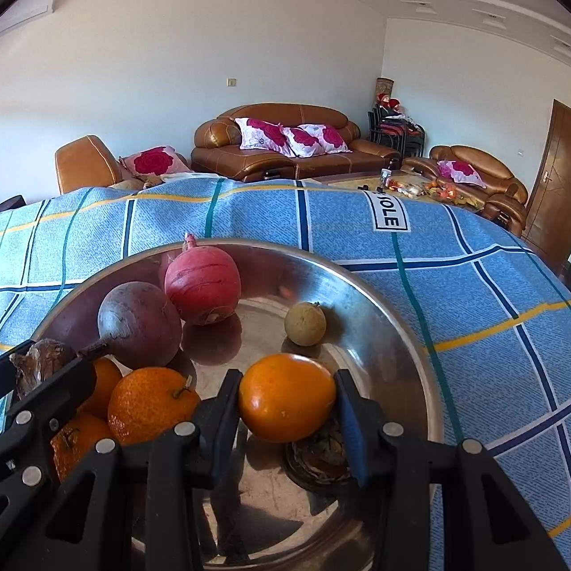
<question>Suppose scene points in front of the lens get negative z values. Which object's z is the minimum of the two, the pink pomegranate or the dark shrivelled fruit seen at [318, 454]?</question>
<answer>the pink pomegranate</answer>
<question>In a horizontally flipped copy of this photo, which side would the small tan fruit seen at [305, 323] be on compared with the pink pomegranate, right or left?</question>
<answer>left</answer>
<question>From the camera's view, which side of the dark shrivelled fruit seen at [318, 454] faces away from the pink pomegranate, right or left, so a sideways reach there won't hit the pink pomegranate?</question>
<answer>right</answer>
<question>If I tell a helper to swap the purple round fruit seen at [140, 322] with the dark shrivelled fruit seen at [318, 454], in which direction would they carry the purple round fruit seen at [140, 322] across the image, left or right?</question>
<answer>right</answer>
<question>If the camera turned toward the purple round fruit seen at [140, 322] and badly overshot, from which edge of the view would the purple round fruit seen at [140, 322] leave, right or left?</question>
<answer>right</answer>
